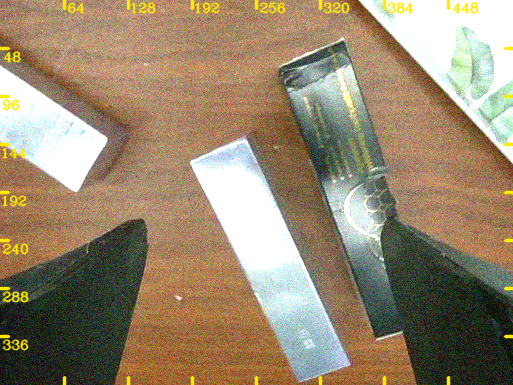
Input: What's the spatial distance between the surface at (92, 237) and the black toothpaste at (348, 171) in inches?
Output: 7.9 inches.
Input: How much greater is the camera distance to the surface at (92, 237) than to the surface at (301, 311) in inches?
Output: 1.8 inches.
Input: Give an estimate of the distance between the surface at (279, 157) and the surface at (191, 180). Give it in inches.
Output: 2.6 inches.
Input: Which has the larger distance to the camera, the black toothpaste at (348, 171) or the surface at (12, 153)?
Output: The surface at (12, 153).
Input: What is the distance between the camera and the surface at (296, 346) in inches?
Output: 10.9 inches.
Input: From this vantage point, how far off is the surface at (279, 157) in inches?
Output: 11.4 inches.
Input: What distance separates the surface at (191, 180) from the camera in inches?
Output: 11.8 inches.
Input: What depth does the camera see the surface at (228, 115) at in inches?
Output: 11.3 inches.
